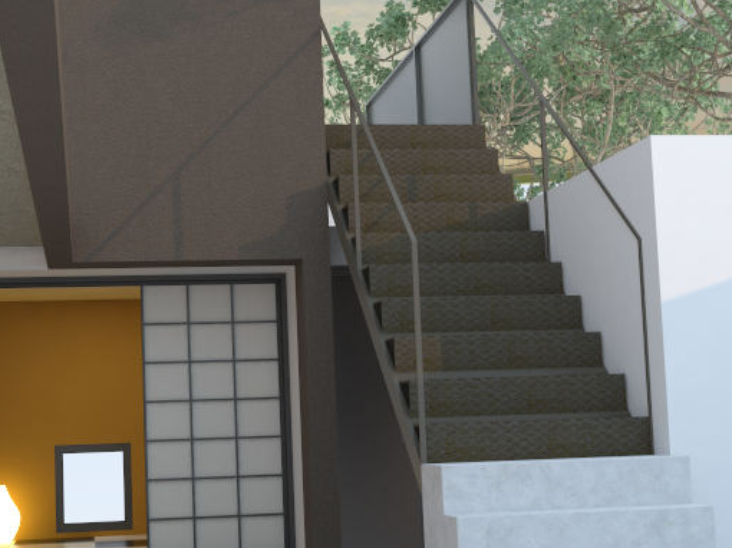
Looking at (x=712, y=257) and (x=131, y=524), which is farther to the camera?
(x=131, y=524)

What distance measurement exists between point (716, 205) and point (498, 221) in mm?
1752

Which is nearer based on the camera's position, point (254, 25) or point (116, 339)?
point (254, 25)

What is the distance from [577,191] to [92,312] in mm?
5365

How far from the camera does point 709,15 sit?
50.0 feet

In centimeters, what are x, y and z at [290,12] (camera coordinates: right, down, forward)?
(-48, -166, 809)

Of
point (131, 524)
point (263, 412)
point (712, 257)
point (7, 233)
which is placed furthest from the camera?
point (131, 524)

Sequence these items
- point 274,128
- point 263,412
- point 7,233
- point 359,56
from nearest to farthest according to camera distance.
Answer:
1. point 7,233
2. point 274,128
3. point 263,412
4. point 359,56

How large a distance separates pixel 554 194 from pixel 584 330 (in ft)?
2.88

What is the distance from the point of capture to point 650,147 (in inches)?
242

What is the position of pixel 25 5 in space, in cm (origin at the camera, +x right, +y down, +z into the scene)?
(-85, -67, 314)

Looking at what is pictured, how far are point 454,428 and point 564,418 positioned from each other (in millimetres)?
673

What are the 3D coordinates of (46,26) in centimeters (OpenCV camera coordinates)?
(-84, -65, 331)

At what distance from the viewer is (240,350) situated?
8.52 metres

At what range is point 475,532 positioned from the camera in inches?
211

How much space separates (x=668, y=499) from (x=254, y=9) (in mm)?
4081

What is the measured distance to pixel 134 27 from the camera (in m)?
7.86

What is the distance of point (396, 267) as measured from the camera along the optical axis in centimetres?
703

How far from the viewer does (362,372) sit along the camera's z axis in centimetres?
832

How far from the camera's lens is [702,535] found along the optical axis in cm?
557

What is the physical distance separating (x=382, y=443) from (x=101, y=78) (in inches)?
116

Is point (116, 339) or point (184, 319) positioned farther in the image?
point (116, 339)

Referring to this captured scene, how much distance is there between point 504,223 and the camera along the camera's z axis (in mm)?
7716
